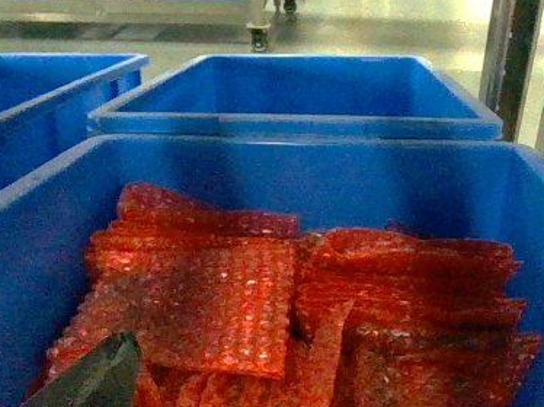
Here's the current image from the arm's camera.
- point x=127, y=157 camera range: 48.1cm.
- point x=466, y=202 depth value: 46.4cm.
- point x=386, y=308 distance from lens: 36.3cm.
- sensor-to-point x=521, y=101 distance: 71.9cm.
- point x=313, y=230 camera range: 45.4cm.
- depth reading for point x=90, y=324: 36.1cm.
